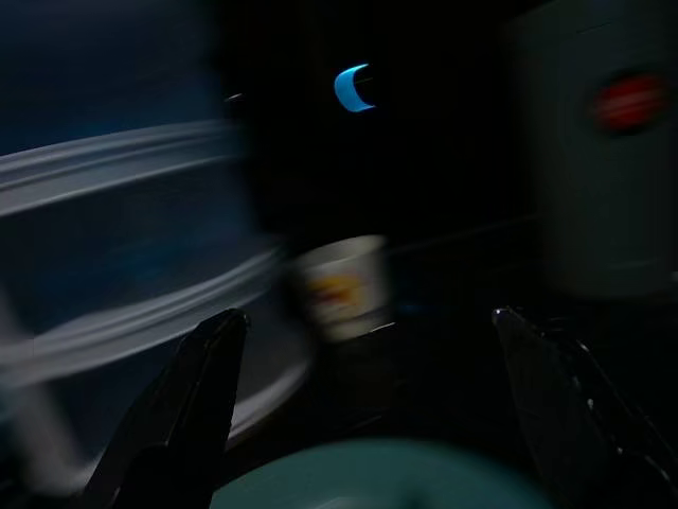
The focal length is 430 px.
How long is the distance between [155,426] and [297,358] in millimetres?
330

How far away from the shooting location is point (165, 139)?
305mm

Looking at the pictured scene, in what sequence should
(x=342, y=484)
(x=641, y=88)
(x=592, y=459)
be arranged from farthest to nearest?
(x=641, y=88) > (x=342, y=484) > (x=592, y=459)

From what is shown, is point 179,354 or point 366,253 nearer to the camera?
point 179,354

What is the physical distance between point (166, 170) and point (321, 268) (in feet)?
0.591

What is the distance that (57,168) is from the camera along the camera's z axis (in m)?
0.264

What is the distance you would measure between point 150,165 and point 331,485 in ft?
0.785

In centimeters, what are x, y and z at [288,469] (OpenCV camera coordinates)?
(-3.3, 13.2, 25.9)

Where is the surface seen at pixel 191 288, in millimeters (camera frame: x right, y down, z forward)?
(-112, 28, 317)

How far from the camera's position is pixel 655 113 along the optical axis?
0.349 metres

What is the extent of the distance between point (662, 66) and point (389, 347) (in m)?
0.331

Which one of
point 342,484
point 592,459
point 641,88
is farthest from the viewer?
point 641,88

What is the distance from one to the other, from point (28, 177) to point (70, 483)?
0.705 ft

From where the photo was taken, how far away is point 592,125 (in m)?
0.363

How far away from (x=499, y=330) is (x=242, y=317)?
0.208 ft

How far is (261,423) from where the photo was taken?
0.351m

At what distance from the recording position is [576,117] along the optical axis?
36.6cm

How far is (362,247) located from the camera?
0.453 meters

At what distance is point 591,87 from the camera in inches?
13.89

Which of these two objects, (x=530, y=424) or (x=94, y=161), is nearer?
(x=530, y=424)

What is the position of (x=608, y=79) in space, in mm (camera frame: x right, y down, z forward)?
(215, -139, 346)

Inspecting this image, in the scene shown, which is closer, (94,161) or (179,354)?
(179,354)

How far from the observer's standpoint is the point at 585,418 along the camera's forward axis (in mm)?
71
